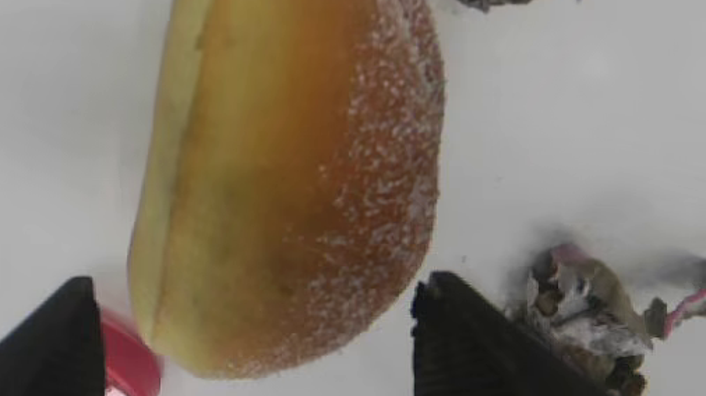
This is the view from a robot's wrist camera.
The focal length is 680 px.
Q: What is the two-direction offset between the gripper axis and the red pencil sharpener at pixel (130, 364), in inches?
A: left by 1.4 / down by 2.6
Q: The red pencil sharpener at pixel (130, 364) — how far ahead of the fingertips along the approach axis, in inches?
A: 2.2
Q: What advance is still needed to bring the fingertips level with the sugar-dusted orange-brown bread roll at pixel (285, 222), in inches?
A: 0.4
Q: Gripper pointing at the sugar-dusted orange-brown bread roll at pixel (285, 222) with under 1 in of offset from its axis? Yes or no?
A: Yes.
